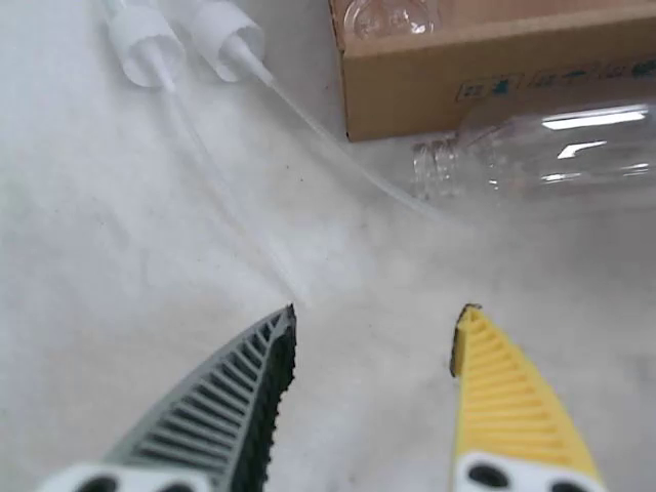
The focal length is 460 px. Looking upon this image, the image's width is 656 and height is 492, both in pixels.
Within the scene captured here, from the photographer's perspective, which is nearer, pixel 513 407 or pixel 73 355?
pixel 513 407

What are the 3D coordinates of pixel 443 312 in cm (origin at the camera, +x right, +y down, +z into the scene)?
(4.1, 2.3, 16.6)

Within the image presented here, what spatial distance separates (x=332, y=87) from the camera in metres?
0.20

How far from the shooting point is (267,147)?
0.632 ft

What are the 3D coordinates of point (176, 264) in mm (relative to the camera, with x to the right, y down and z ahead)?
(-60, 7, 181)

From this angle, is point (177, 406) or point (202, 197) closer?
point (177, 406)

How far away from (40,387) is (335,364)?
111 millimetres

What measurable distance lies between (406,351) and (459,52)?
0.323 feet

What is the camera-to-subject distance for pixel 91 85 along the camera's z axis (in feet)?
0.68

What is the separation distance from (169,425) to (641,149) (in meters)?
0.18

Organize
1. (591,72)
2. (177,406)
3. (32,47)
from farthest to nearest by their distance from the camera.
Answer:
(32,47)
(591,72)
(177,406)

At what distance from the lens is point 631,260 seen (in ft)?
0.54

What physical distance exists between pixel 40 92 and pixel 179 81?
6.5 centimetres

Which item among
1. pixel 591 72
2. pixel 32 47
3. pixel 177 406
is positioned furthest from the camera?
pixel 32 47

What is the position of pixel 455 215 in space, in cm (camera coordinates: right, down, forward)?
(4.8, -1.2, 17.5)

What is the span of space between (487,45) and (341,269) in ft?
0.29

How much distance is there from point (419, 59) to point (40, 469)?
0.19 metres

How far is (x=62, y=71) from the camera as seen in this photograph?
0.695ft

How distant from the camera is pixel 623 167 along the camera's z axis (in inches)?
6.76

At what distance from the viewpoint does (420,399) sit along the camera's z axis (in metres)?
0.16

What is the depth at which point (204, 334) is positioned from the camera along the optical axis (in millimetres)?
172

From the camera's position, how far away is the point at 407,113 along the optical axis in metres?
0.17
